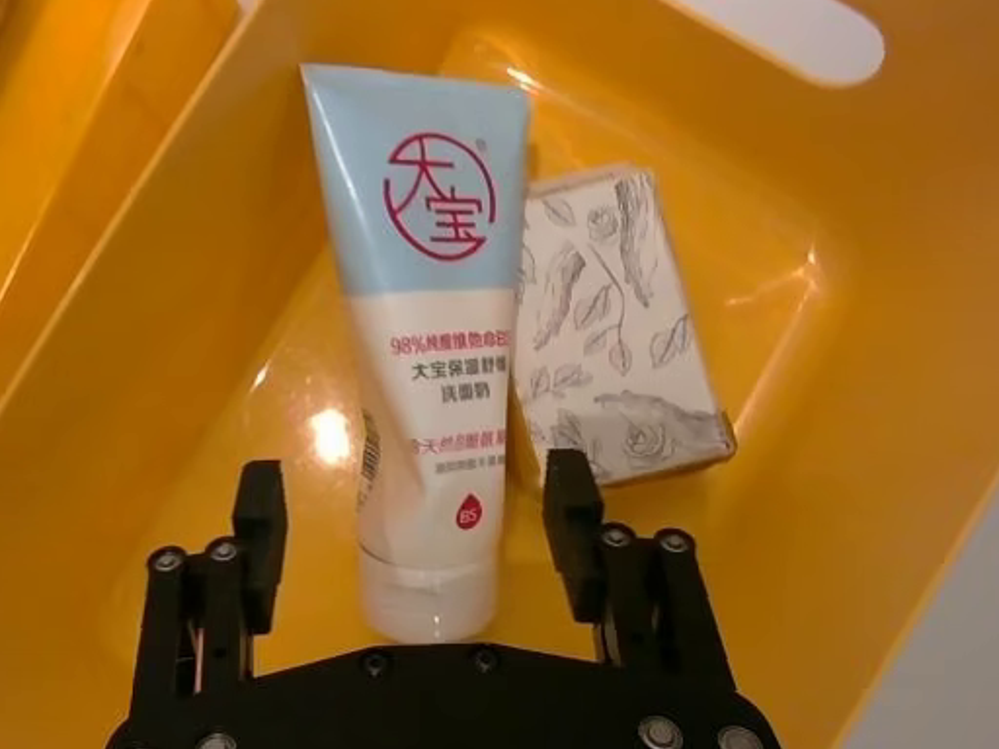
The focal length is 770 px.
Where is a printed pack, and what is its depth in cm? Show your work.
Pixel: (611, 322)
Opposite edges: (555, 182), (643, 476)
Apparent span = sqrt((643 - 555)^2 + (476 - 182)^2) = 307 px
Real span: about 9.1 cm
Depth = focal length * real span / apparent span = 770 * 9.1 / 307 = 22.8 cm
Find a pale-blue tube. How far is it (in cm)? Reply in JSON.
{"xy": [434, 330], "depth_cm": 19.8}
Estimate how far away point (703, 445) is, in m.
0.224
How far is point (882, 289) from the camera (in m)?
0.254
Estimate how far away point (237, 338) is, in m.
0.262
